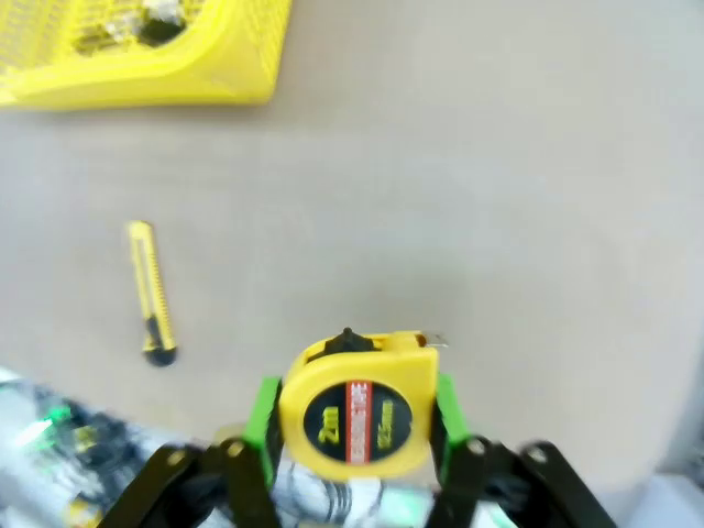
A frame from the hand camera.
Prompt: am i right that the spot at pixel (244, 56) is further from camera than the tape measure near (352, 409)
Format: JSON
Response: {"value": true}

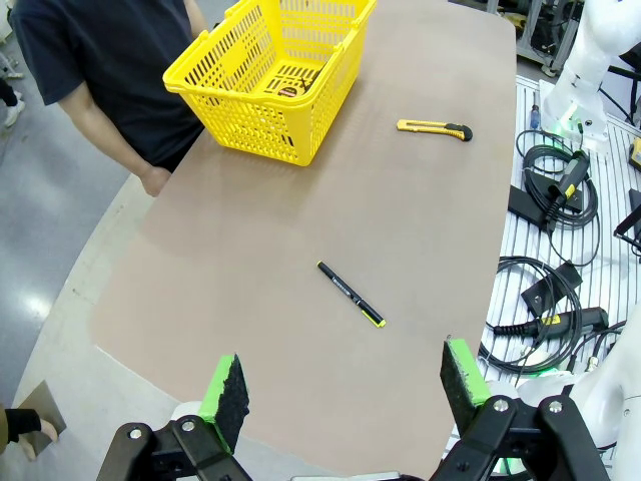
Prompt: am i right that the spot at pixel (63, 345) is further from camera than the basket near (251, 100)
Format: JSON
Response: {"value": true}

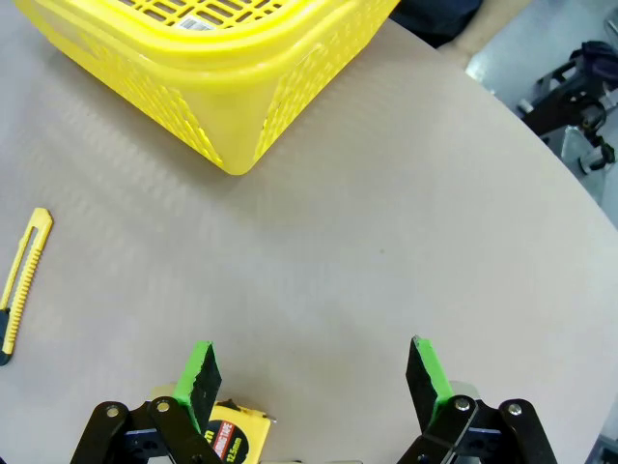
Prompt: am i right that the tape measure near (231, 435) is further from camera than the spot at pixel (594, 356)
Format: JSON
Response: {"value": false}

